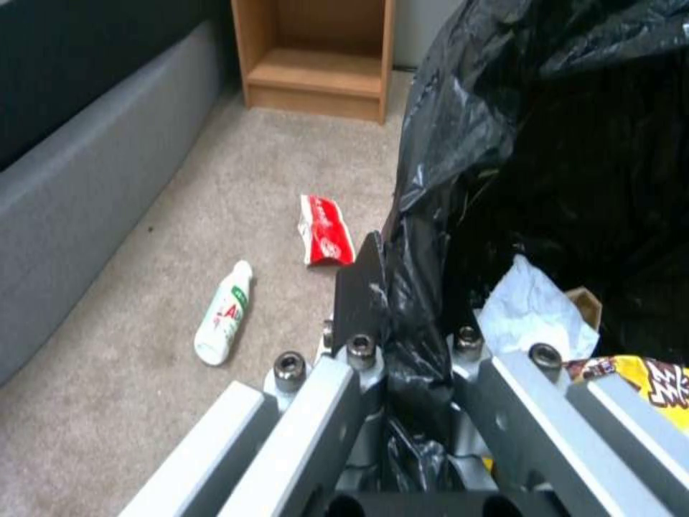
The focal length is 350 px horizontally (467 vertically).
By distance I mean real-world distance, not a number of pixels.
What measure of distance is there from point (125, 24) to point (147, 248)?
286 millimetres

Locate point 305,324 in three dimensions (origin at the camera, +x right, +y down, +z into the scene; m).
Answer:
(-0.059, 0.069, 0.533)

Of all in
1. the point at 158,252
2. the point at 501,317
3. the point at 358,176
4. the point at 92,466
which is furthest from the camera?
the point at 358,176

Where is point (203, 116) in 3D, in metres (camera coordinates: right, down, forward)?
(-0.353, -0.276, 0.871)

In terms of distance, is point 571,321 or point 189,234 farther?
point 189,234

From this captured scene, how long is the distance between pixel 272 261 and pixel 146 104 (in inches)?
12.85

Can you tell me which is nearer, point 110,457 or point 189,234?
point 110,457

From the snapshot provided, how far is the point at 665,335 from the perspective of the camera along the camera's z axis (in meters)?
0.217

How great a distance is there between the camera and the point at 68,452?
1.383 feet

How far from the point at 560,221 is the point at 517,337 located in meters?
0.066

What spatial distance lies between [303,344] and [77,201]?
0.379 m

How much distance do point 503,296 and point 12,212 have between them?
56.2 centimetres

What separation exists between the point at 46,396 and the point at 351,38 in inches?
40.25

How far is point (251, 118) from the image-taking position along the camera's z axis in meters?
0.926

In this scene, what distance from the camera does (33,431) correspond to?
43.5 cm

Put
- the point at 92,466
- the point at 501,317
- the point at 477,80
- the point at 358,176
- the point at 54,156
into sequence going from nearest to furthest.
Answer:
the point at 477,80 → the point at 501,317 → the point at 92,466 → the point at 54,156 → the point at 358,176

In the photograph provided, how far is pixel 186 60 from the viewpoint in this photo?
758mm

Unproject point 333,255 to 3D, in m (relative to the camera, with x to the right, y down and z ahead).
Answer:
(-0.018, -0.009, 0.576)

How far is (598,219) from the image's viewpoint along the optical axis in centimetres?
21.9

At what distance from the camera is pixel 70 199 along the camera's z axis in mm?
509

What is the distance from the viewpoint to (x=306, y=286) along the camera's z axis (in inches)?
22.79

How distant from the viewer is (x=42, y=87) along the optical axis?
18.32 inches

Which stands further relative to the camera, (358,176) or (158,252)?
(358,176)
